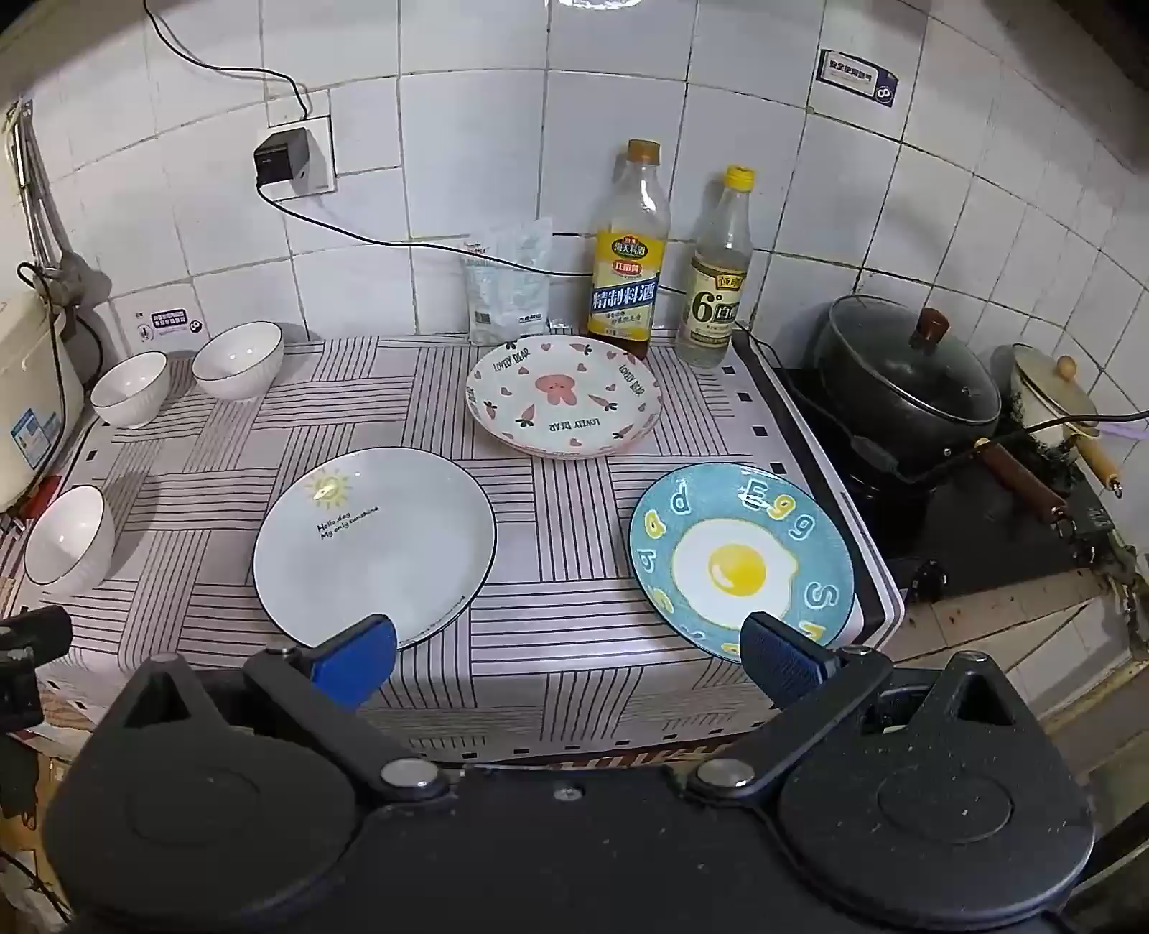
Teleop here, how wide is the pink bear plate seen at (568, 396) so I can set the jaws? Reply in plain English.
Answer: I'd estimate 19.6 cm.
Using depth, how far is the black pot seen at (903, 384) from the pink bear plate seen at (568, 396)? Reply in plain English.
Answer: Approximately 37.0 cm.
